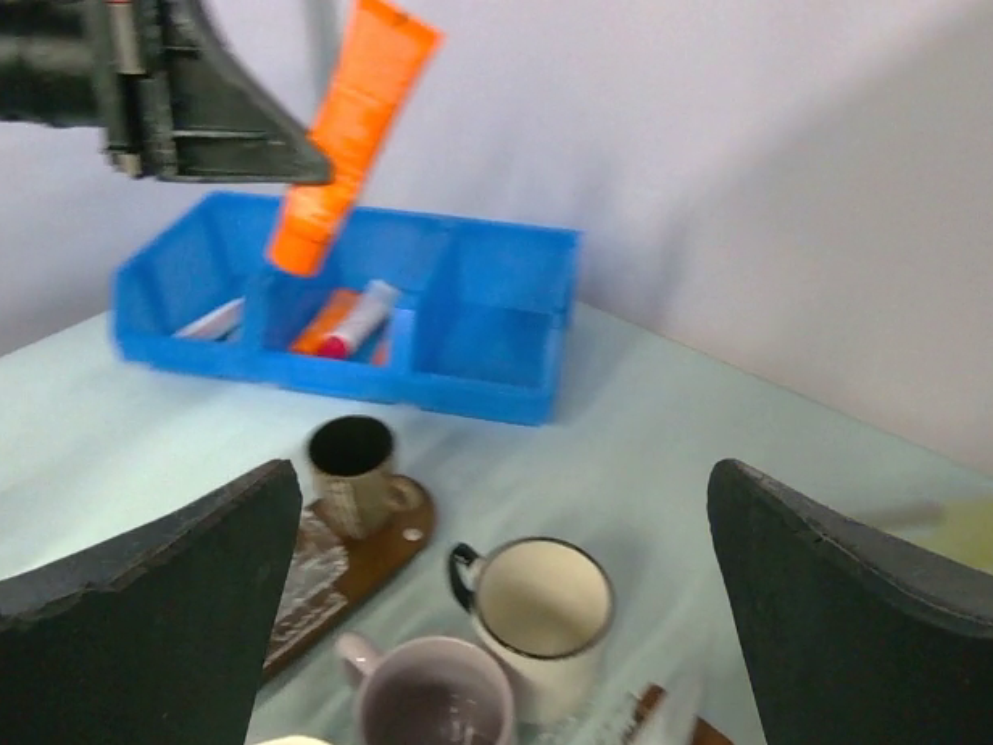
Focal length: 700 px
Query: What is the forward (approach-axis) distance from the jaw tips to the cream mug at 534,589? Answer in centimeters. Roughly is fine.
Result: 11 centimeters more.
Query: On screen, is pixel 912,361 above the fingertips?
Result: Yes.
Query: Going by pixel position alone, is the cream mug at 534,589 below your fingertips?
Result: Yes.
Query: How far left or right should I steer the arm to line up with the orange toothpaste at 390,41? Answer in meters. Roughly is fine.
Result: Should be 0.06 meters left.
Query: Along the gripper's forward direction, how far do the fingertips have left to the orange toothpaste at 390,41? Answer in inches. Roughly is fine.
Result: 11 inches forward.
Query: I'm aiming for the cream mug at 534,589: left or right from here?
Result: Right, as far as I can tell.
